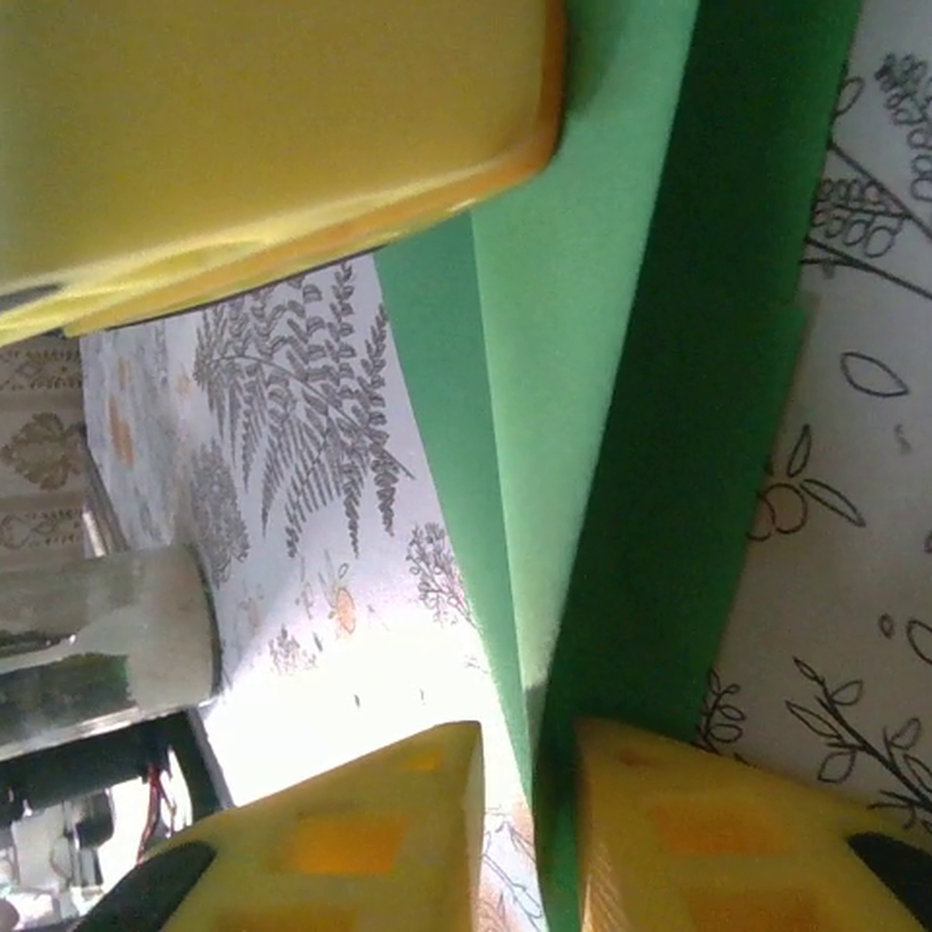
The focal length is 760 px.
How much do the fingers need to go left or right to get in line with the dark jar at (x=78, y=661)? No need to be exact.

left 154 millimeters

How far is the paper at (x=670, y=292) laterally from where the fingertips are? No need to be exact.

right 13 millimeters

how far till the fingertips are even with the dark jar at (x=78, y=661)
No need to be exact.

140 millimeters

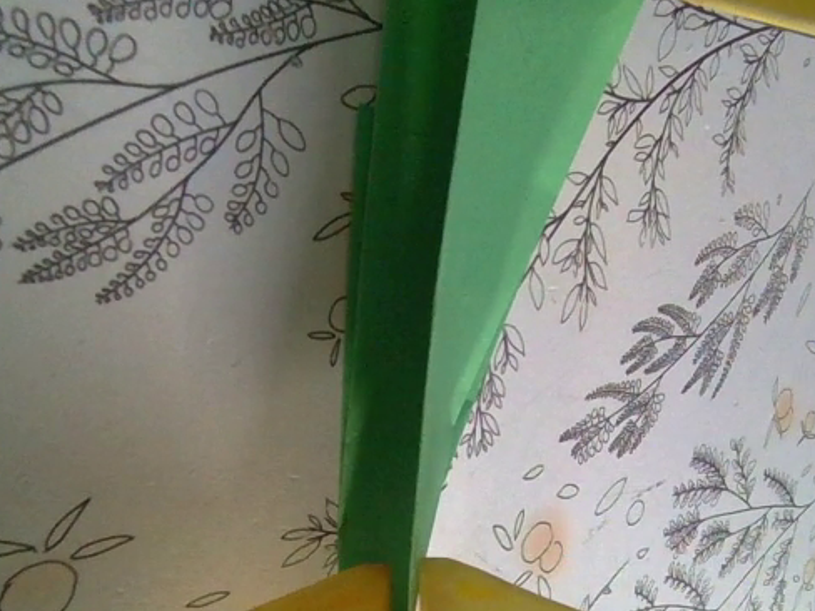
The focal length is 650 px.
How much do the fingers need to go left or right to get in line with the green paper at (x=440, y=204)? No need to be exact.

right 4 millimeters

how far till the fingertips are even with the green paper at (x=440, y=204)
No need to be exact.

20 millimeters

